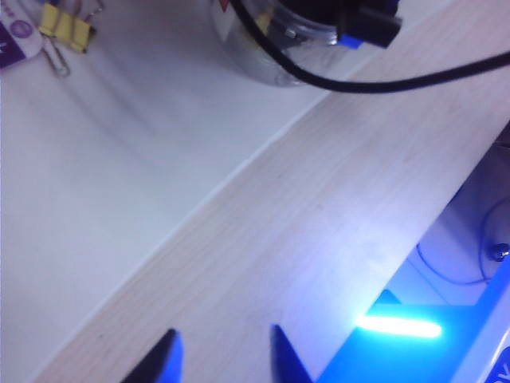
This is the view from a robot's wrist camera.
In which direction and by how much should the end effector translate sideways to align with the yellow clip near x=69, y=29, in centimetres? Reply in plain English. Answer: Seen from the wrist camera, the yellow clip near x=69, y=29 is offset from the fingertips by 9.9 cm to the left.
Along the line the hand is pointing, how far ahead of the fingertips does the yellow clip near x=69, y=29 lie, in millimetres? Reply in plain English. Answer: Along the tool axis, the yellow clip near x=69, y=29 sits beyond the tool tip by 154 mm.
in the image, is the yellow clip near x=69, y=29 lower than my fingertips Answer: No.
